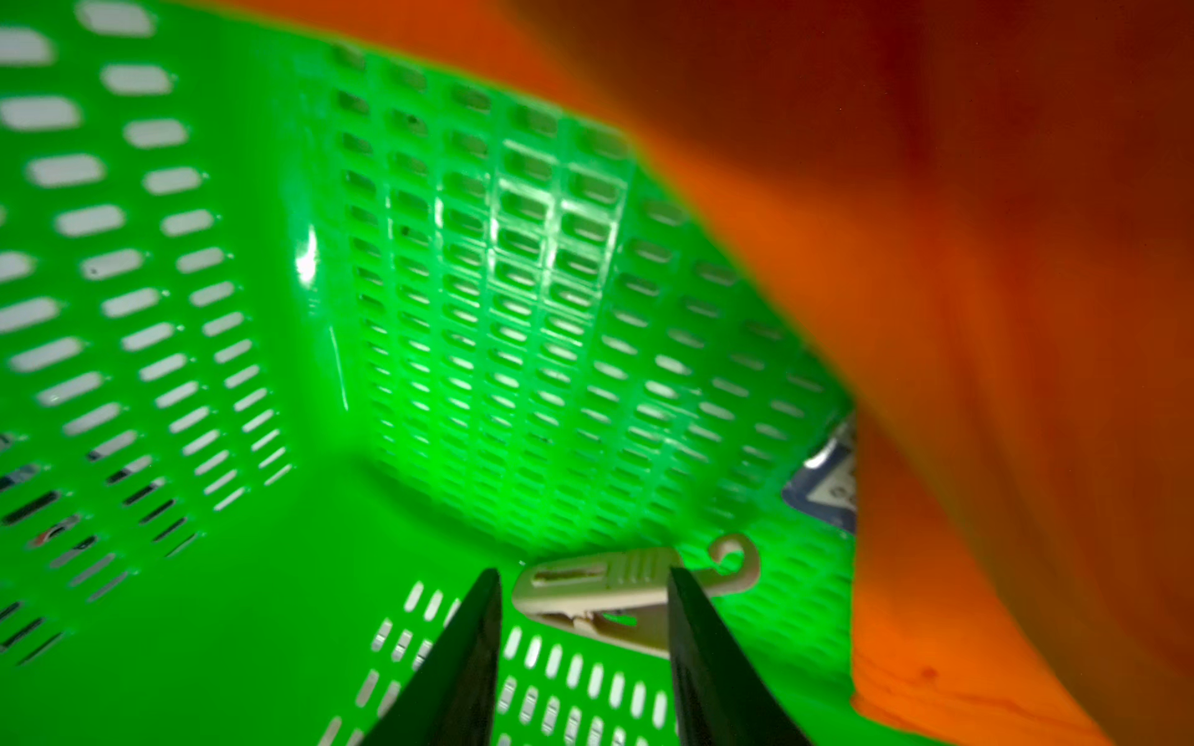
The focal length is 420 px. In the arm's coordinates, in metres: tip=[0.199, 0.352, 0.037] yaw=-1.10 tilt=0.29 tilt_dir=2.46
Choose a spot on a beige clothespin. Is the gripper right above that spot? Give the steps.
Beige clothespin: pixel (601, 582)
Going straight down, the gripper lands at: (608, 507)
Error right in the image ≈ 0.000 m
Error up in the image ≈ -0.017 m
Image right, in the arm's axes = (cos(yaw), sin(yaw)) = (cos(-1.10), sin(-1.10)) = (0.454, -0.891)
Image up, in the arm's axes = (-sin(yaw), cos(yaw)) = (0.891, 0.454)
Move = error right × image right + error up × image up = 0.000 × (0.454, -0.891) + (-0.017) × (0.891, 0.454) = (-0.015, -0.008) m
Target = tip + move = (0.199, 0.352) + (-0.015, -0.008) = (0.184, 0.344) m
Length of the move = √((-0.015)² + (-0.008)²) = 0.017 m
Lined up (within 0.02 m)? 0.017 < 0.02, so yes
